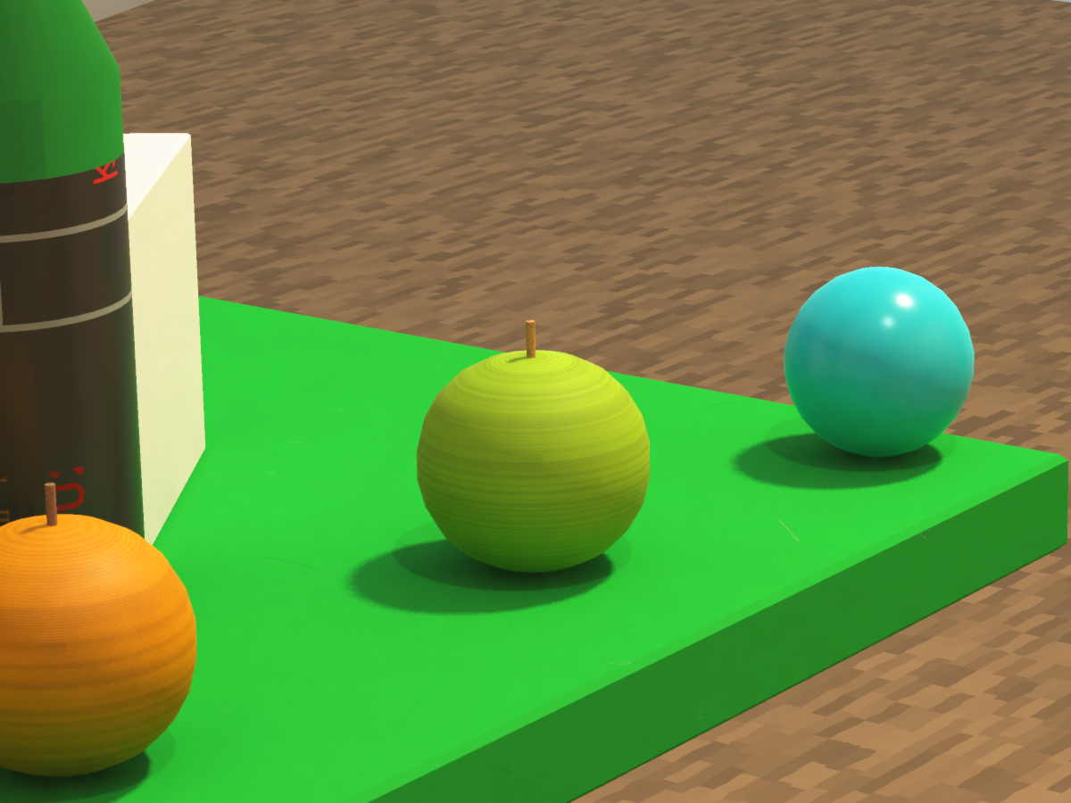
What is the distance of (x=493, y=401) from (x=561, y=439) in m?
0.022

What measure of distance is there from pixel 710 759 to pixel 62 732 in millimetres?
2160

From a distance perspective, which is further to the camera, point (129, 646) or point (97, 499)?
point (97, 499)

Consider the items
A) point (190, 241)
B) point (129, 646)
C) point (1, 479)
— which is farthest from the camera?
point (190, 241)

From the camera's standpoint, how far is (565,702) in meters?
1.037

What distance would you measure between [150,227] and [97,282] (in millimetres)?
97

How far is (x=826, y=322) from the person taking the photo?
3.952ft

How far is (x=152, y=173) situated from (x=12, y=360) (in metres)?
0.133

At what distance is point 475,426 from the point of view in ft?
3.624

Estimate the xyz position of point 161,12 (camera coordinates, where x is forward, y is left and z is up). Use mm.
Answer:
(6060, 554, 577)

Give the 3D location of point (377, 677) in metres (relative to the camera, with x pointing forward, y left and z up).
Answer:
(1.054, 0.041, -0.071)

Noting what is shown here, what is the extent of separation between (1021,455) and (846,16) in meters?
4.726

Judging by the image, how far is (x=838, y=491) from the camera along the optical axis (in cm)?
119.7

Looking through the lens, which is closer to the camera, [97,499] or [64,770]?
[64,770]

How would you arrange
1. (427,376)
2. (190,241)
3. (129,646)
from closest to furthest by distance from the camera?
(129,646)
(190,241)
(427,376)

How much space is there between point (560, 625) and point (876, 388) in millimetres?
156

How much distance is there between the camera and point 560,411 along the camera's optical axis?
1.103m

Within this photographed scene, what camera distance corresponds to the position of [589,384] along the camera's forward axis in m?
1.113

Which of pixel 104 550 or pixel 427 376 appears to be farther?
pixel 427 376

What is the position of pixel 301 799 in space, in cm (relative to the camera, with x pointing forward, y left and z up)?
(97.4, 5.6, -9.5)

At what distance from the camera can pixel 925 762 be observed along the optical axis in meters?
3.087

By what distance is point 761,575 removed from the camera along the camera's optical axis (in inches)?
44.27

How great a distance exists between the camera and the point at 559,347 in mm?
4231
